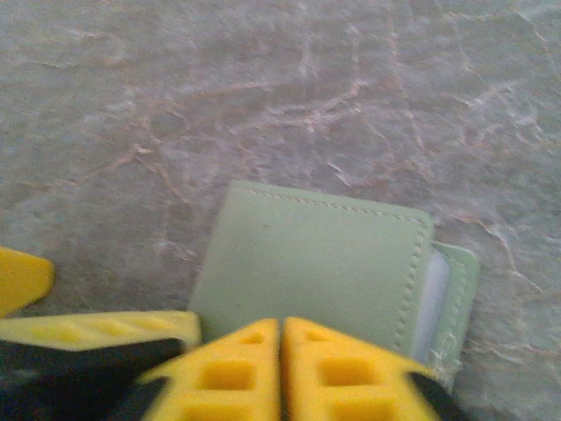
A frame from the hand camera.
- Now find how far the card holder @ (316,263) is from the spot at (458,311). [millimetres] No need to be exact.
- 39 millimetres.
- camera to the worktop @ (263,88) distance pls
[millimetres] No need to be exact.
- 125 millimetres.
- Please report the distance between the lens and the card holder @ (316,263). [millimetres] No need to be exact.
- 100 millimetres.
- I want to know how far the spot at (403,267) is from the worktop @ (263,88). [millimetres] No need to be exact.
- 79 millimetres.
